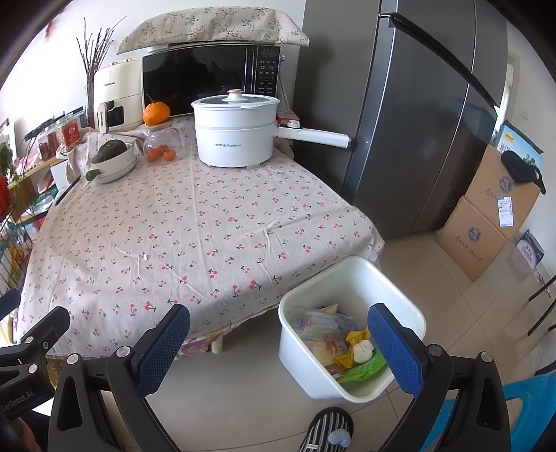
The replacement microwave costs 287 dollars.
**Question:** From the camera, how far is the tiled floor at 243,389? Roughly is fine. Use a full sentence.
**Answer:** From where the picture was taken, the tiled floor at 243,389 is about 0.44 meters away.

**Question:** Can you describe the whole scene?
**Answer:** A table with a floral cloth stands in a room, holding a microwave, a white pot with a long handle and some other kitchen items. A tall dark grey appliance and cardboard boxes stand to the right, and a white bin with bags in it sits on the floor. Black gripper parts show along the bottom of the view.

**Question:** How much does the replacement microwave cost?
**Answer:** The replacement microwave costs 287 dollars.

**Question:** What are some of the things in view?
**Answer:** Table, microwave, white pot, bin, cardboard boxes, slipper

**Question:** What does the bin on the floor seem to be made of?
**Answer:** The bin seems to be made of white plastic.

